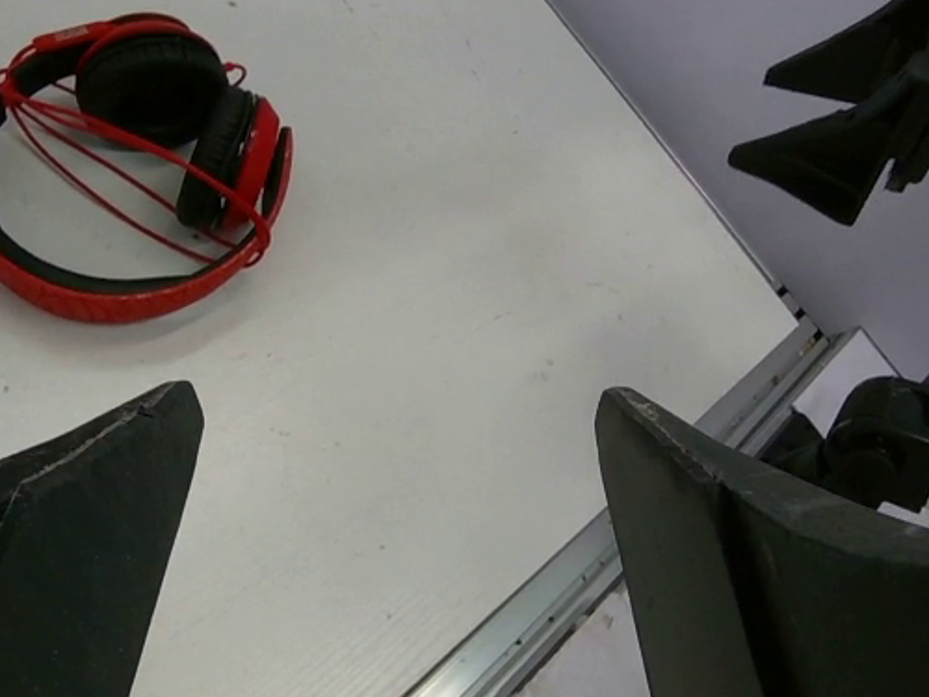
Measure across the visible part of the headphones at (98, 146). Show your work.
Actual size ≈ 17.4 cm
Opposite edges: (24, 51), (211, 292)
Size in pixels = √((211 − 24)² + (292 − 51)²) = 305 px
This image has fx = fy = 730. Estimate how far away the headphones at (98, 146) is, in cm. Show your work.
Distance from the camera = focal length × actual size ÷ size in pixels = 730 × 17.4 ÷ 305 = 41.6 cm
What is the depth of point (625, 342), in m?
0.603
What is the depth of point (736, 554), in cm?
8.4
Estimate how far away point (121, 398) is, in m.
0.393
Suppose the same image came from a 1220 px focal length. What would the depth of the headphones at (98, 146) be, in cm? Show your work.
Distance from the camera = focal length × actual size ÷ size in pixels = 1220 × 17.4 ÷ 305 = 69.6 cm
